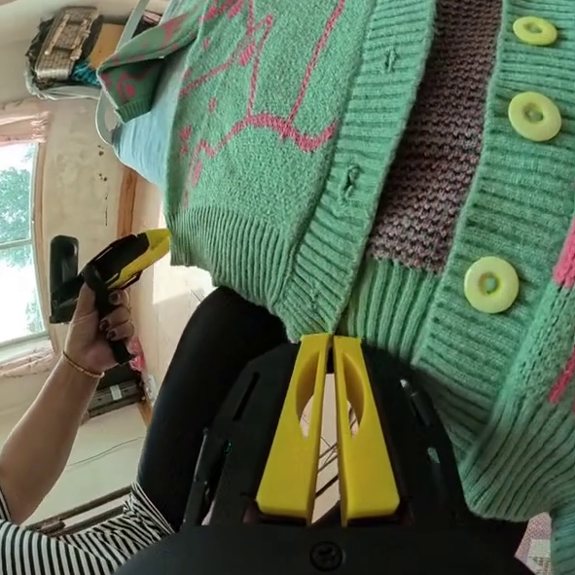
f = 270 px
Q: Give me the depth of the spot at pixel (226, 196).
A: About 0.24 m from the camera.
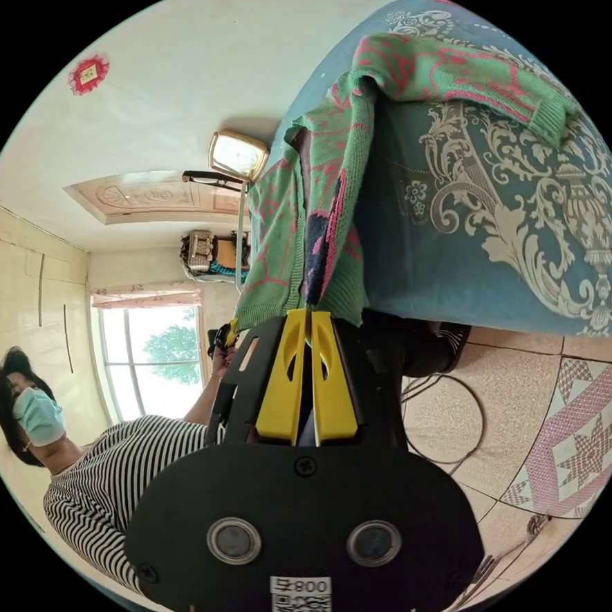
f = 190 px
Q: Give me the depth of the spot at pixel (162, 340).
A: About 3.15 m from the camera.
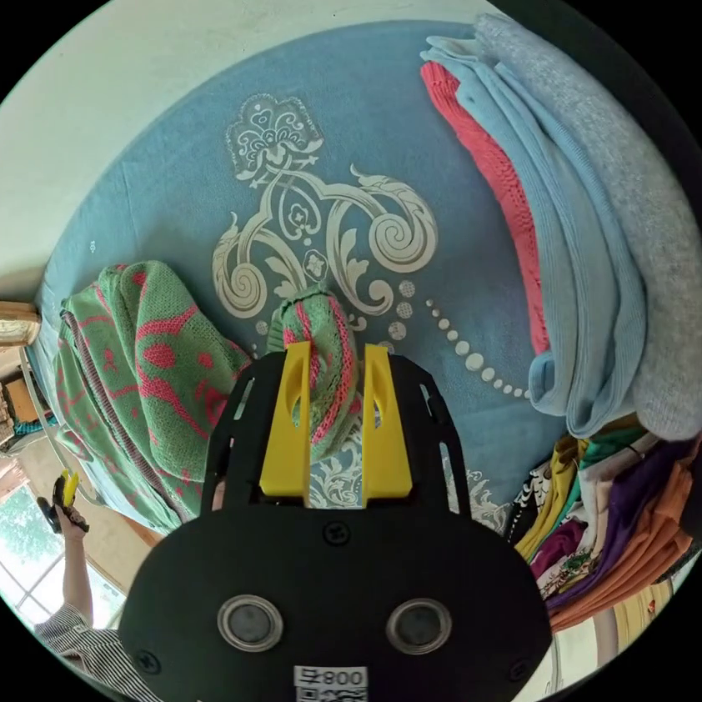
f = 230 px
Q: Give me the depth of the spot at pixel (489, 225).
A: About 0.19 m from the camera.
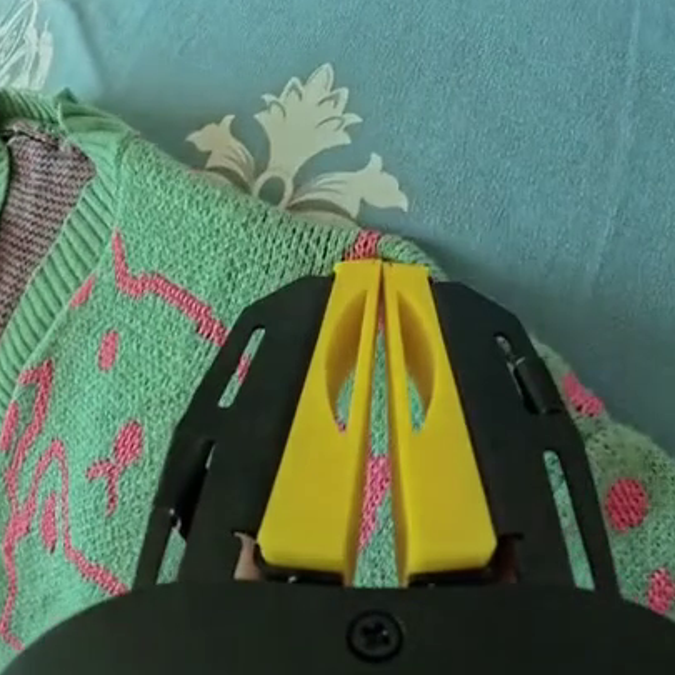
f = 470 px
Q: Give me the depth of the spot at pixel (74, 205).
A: About 0.27 m from the camera.
